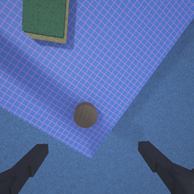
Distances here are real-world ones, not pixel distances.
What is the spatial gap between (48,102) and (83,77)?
3.32 inches

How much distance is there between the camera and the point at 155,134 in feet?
3.30

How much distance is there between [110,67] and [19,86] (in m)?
0.18

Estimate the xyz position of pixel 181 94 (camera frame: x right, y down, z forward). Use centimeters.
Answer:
(79.8, -2.8, 98.6)

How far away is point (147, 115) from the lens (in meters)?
0.97

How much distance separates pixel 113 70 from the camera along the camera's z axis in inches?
8.38

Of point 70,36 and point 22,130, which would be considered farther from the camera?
point 22,130

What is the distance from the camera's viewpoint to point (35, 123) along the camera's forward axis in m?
0.21

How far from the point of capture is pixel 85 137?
22.3cm

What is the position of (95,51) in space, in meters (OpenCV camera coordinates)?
(-0.002, -0.089, 0.204)

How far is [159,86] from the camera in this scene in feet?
3.11

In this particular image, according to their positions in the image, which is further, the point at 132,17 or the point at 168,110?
the point at 168,110

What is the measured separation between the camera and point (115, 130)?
0.95 m

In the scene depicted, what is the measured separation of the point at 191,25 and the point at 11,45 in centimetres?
133.6

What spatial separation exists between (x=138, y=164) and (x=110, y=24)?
120.6 cm

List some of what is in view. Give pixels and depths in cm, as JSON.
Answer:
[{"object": "sponge", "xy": [45, 19], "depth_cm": 16.1}, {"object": "cylinder", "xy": [85, 115], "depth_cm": 18.2}]

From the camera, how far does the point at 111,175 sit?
3.281ft
